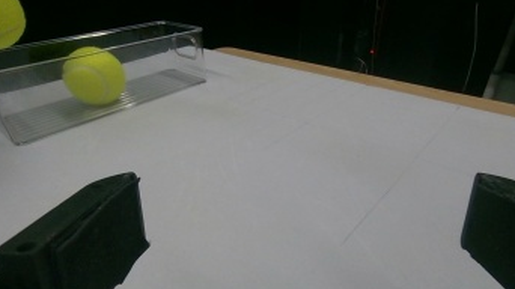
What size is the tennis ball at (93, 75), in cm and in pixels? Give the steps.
Actual size ≈ 6.0 cm
Opposite edges: (74, 95), (113, 56)
Size in pixels = √((113 − 74)² + (95 − 56)²) = 55 px
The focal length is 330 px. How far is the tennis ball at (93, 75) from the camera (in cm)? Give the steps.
Depth = focal length × actual size / size in pixels = 330 × 6.0 / 55 = 36.0 cm
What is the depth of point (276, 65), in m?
0.540
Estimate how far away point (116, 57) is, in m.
0.365
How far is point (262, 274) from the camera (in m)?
0.191
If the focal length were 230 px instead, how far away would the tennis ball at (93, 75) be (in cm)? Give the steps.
Depth = focal length × actual size / size in pixels = 230 × 6.0 / 55 = 25.1 cm
